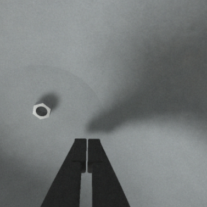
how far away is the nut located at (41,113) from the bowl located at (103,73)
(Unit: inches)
1.8 inches.
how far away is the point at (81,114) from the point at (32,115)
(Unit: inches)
1.2 inches.
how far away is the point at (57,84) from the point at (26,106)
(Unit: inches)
1.0 inches.
